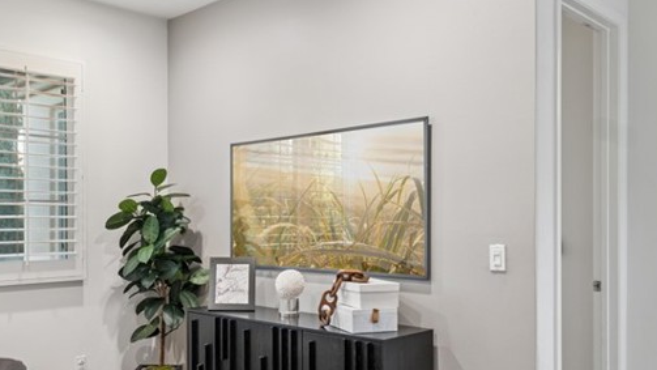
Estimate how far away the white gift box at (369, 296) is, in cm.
312.9
